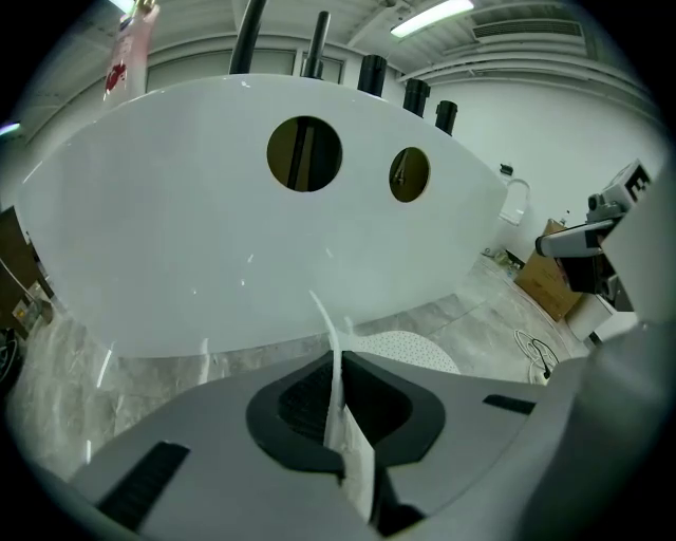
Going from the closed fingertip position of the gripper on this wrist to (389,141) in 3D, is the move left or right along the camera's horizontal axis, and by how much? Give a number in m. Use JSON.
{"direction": "right", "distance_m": 0.078}

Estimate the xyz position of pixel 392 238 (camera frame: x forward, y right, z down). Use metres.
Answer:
(0.340, 0.125, -0.076)

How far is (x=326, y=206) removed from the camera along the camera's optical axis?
0.245 metres

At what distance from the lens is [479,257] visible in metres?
1.275

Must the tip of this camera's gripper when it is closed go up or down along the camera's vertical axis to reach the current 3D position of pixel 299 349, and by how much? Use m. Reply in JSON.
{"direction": "down", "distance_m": 0.166}

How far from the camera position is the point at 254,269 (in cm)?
26.0

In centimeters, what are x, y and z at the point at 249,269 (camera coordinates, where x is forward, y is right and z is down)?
(25.7, -15.0, -0.4)

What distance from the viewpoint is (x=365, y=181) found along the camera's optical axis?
0.791 ft

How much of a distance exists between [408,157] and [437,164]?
0.086m

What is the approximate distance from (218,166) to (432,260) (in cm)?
55.8

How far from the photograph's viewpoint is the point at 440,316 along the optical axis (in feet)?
1.983

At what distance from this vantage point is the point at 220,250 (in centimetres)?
21.7

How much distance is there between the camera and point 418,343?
1.585 feet

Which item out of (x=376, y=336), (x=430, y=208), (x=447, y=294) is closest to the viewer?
(x=430, y=208)

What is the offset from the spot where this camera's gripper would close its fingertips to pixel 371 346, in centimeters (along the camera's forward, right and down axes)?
(35.4, 10.1, 17.6)

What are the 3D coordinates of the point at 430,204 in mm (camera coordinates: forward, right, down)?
(321, 217, -157)

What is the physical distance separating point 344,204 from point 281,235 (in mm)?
116

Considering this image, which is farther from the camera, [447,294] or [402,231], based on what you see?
[447,294]

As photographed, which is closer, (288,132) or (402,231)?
(288,132)

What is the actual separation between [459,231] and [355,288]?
396 millimetres

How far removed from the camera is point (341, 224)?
0.274 meters

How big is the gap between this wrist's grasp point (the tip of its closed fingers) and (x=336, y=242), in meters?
0.213

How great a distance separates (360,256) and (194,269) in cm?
31.3

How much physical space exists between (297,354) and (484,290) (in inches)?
46.03

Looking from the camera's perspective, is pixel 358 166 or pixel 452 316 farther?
pixel 452 316

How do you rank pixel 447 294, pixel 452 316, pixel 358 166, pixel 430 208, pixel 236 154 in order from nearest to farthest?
pixel 236 154 < pixel 358 166 < pixel 430 208 < pixel 452 316 < pixel 447 294

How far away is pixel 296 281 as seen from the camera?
1.021 feet
